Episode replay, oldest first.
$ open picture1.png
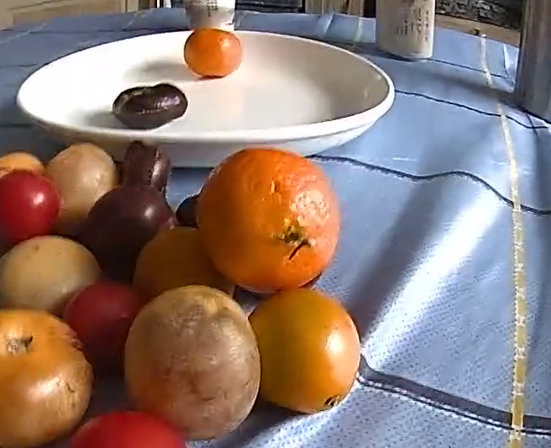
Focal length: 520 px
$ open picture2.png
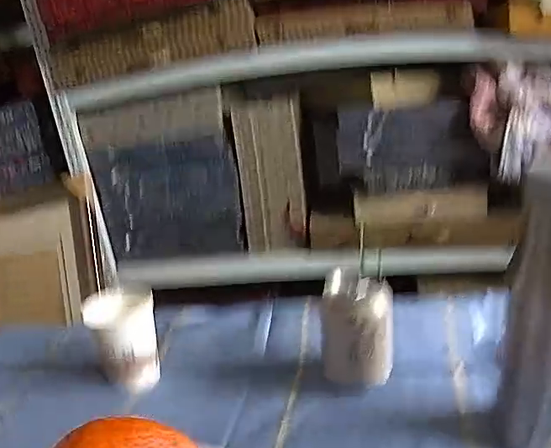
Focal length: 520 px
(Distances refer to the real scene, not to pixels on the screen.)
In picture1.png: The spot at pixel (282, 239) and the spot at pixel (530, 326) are five inches apart.
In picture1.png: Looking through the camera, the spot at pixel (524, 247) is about ten inches away.
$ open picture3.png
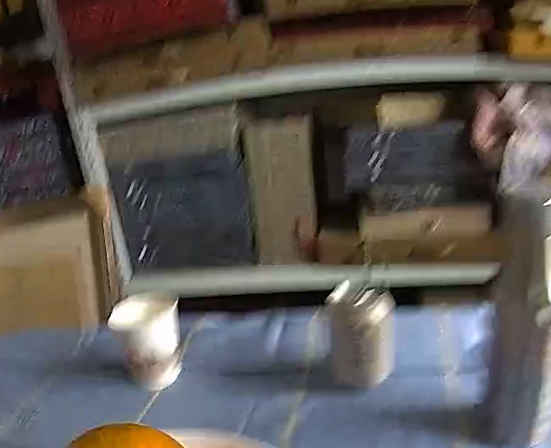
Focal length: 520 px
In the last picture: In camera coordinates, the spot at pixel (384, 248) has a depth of fifty-three inches.
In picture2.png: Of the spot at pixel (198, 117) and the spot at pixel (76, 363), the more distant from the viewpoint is the spot at pixel (198, 117).
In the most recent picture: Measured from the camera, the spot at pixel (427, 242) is fifty-two inches away.
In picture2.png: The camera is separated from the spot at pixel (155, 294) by fifty-eight inches.
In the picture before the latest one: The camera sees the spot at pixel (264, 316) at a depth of twenty-three inches.
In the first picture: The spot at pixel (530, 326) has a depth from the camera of eight inches.
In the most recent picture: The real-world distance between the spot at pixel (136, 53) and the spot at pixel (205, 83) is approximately eight inches.
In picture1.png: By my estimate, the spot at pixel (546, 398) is seven inches from the camera.
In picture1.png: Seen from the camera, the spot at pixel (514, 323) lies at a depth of eight inches.
